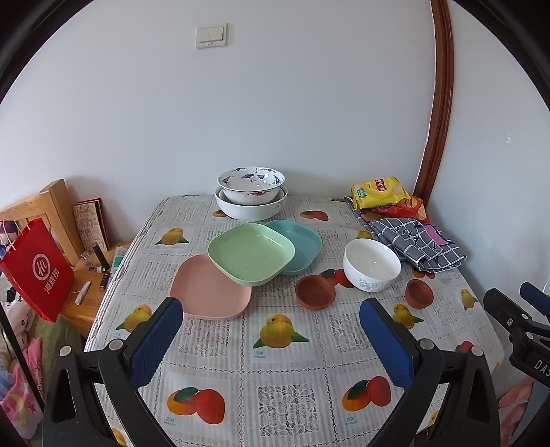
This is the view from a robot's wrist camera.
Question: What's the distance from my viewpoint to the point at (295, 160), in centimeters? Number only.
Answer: 64.0

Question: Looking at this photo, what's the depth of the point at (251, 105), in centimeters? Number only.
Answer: 52.9

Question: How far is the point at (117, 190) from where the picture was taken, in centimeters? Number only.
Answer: 61.8

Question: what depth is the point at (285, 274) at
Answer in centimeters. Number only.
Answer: 39.7

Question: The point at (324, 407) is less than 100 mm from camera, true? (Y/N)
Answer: N.

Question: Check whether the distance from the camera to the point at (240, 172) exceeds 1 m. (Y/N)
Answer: N.

